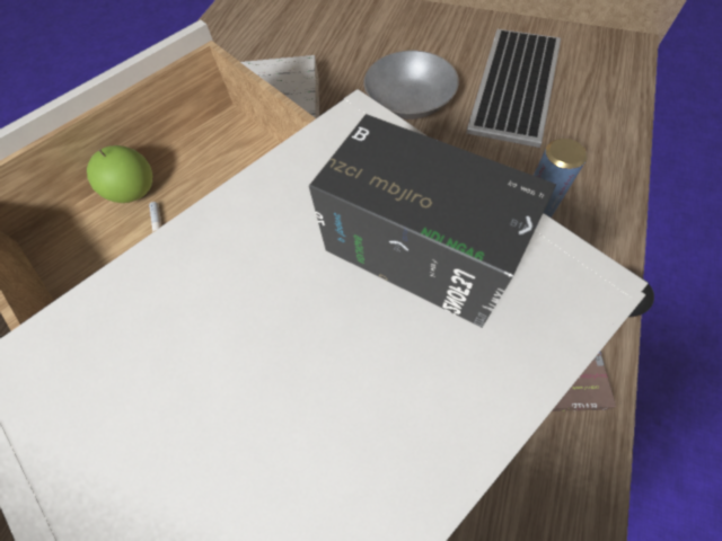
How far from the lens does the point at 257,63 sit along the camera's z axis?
31.20 inches

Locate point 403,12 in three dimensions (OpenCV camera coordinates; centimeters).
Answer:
(9.6, -58.5, 92.9)

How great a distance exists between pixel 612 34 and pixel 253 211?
2.998ft

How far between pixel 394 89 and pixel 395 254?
0.647m

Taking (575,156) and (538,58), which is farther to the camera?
(538,58)

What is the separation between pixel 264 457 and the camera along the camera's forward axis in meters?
0.252

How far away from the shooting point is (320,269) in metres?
0.310

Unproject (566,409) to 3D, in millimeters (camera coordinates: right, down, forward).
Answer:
(256, 173, 508)

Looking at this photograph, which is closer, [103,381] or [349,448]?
[349,448]

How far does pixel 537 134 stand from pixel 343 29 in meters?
0.500

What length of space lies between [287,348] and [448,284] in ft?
0.388

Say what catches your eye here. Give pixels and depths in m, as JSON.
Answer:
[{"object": "keyboard", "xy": [516, 88], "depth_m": 0.774}, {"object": "bowl", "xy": [411, 83], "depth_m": 0.809}, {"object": "box", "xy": [428, 215], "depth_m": 0.232}, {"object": "can", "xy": [561, 168], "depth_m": 0.538}]

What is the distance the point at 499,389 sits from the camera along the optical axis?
0.262m

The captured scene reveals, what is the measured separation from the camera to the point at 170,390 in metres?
0.274

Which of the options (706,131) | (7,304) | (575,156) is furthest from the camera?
(706,131)

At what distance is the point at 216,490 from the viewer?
0.802 ft

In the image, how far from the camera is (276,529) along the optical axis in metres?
0.234

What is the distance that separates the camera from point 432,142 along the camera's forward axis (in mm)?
257
